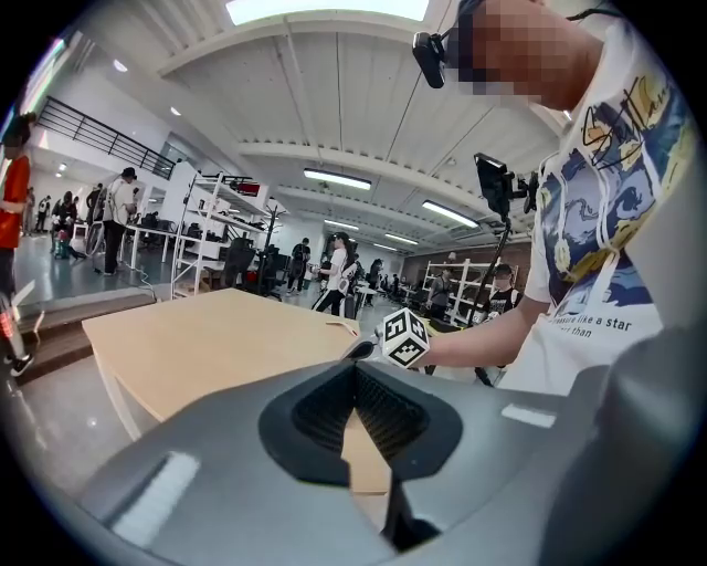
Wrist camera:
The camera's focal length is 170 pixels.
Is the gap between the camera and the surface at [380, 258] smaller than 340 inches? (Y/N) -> Y
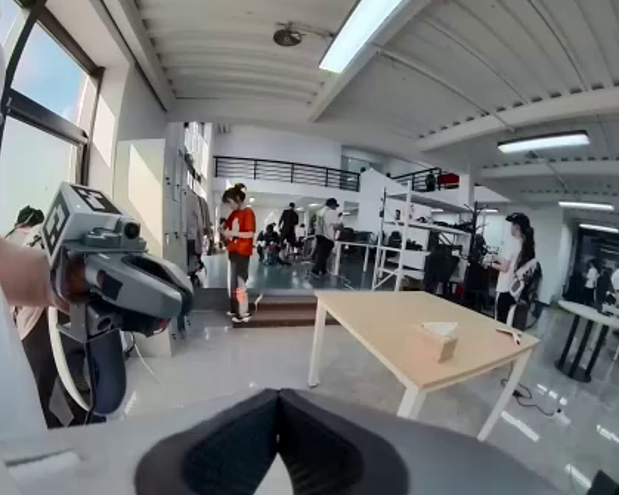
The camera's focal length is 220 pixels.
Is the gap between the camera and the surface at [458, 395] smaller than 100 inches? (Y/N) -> Y
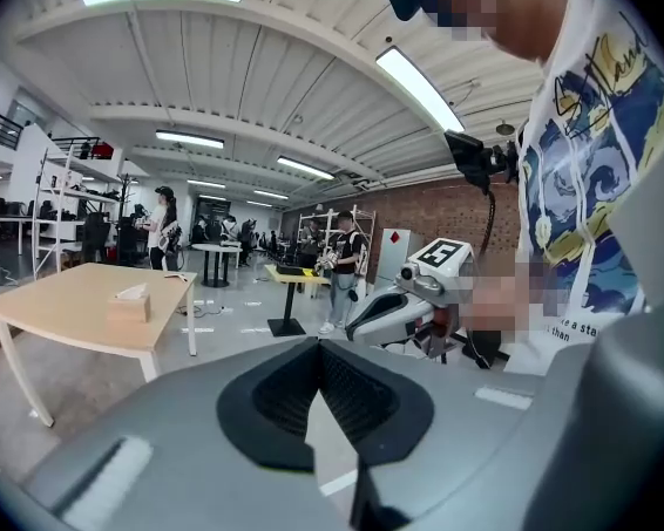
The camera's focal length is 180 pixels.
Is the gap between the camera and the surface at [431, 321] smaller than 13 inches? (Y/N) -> Y
